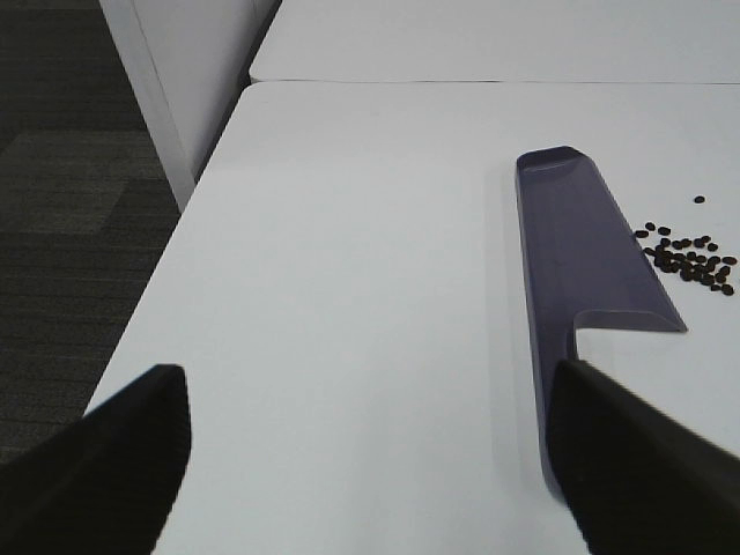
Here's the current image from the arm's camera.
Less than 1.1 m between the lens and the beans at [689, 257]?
Yes.
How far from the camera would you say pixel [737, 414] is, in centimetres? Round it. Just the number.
39
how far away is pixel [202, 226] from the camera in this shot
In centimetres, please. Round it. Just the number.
54
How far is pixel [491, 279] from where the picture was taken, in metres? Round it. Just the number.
0.48
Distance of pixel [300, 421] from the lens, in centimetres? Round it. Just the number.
41
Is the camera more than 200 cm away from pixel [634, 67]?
No.
